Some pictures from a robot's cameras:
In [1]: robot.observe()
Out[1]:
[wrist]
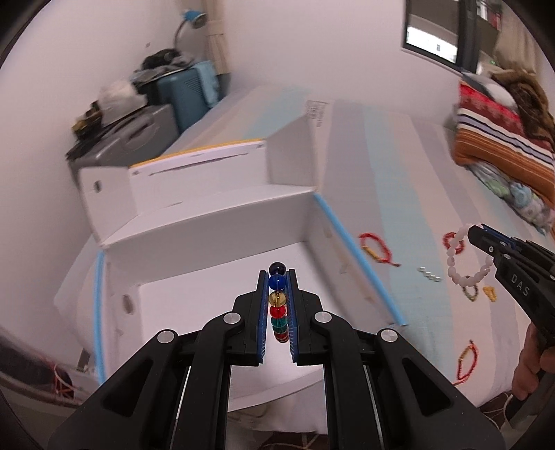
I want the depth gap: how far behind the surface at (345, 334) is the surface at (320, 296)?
261 mm.
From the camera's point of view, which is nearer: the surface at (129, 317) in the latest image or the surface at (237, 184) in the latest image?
The surface at (129, 317) in the latest image.
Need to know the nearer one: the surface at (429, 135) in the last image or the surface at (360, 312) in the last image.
The surface at (360, 312) in the last image.
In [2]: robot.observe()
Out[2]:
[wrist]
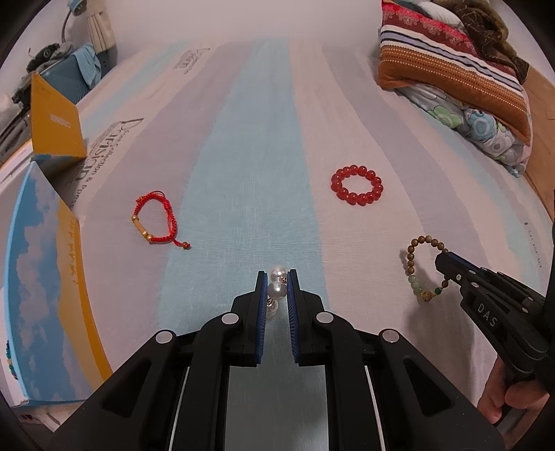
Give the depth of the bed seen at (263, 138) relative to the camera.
309 mm.
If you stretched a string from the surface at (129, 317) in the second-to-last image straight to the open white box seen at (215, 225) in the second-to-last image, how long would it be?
203 mm.
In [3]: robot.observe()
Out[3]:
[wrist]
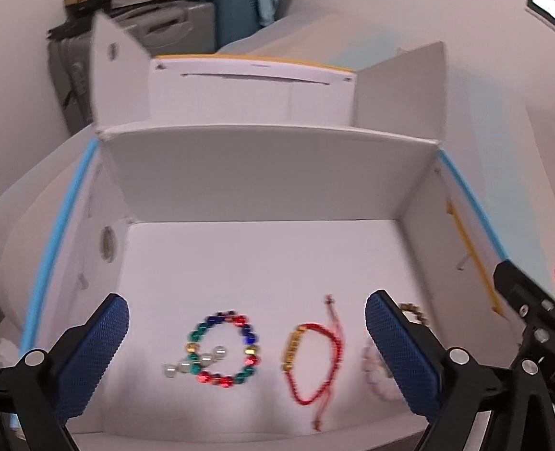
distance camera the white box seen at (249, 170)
269 mm.
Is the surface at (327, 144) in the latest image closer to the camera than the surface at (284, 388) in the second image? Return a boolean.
False
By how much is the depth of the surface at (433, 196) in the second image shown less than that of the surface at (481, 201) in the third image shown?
152 mm.
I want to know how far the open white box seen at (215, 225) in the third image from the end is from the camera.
295 mm.
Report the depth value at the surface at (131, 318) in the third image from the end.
257 mm.
